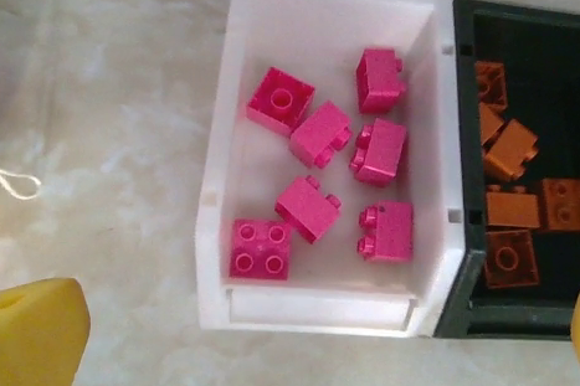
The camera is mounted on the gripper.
Drag the pink lego at x=388, y=221 horizontally toward the nearest side edge of the frame. Which of its sides is at the back, right or left? Answer: Left
Suppose the pink lego at x=388, y=221 and the pink brick at x=261, y=242 swapped positions. From the camera's view, which side of the pink lego at x=388, y=221 would the pink brick at x=261, y=242 sit on, right or left? Answer: Right
